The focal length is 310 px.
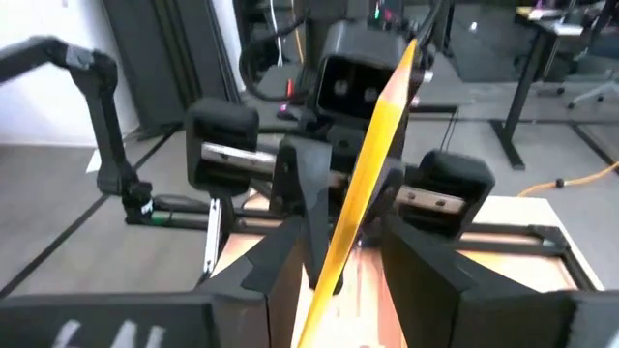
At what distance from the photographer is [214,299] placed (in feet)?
0.113

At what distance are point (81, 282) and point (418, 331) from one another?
7.097 ft

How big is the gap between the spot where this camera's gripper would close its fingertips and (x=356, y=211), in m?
0.007

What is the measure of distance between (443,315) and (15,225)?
9.853 ft

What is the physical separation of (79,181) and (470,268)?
3202 mm

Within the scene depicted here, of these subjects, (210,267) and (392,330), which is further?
(210,267)

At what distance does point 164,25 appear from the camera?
8.637ft

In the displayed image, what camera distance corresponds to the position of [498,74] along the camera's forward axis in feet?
11.272

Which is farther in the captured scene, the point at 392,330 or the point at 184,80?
the point at 184,80

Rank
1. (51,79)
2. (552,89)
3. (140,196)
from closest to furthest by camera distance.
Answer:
(140,196) < (51,79) < (552,89)

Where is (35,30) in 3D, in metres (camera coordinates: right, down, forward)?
(-2.168, -1.108, 2.396)

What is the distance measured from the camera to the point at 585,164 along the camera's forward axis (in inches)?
86.78

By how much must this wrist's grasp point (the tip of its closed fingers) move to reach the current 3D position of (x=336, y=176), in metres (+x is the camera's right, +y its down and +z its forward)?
(0.002, -0.017, 0.081)

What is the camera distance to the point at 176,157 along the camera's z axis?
2.791 metres

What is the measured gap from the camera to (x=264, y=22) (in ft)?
11.157

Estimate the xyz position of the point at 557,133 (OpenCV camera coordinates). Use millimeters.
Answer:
(2001, -330, 2564)

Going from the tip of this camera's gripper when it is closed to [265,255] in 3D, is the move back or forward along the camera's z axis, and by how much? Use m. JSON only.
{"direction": "back", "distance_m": 0.036}

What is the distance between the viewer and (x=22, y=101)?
2.819m

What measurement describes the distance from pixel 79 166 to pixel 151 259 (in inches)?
62.82

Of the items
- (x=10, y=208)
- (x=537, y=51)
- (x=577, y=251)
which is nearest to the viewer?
(x=577, y=251)

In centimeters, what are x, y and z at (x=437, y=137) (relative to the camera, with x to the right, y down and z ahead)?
(101.8, -30.1, 260.9)

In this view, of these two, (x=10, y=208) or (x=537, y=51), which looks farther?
(x=10, y=208)

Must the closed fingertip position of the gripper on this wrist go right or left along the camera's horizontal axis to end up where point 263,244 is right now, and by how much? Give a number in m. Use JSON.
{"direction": "left", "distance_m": 0.024}

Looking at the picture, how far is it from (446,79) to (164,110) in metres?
2.739

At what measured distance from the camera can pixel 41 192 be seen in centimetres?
246.7

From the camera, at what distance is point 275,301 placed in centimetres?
6.2

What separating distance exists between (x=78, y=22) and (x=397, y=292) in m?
3.286
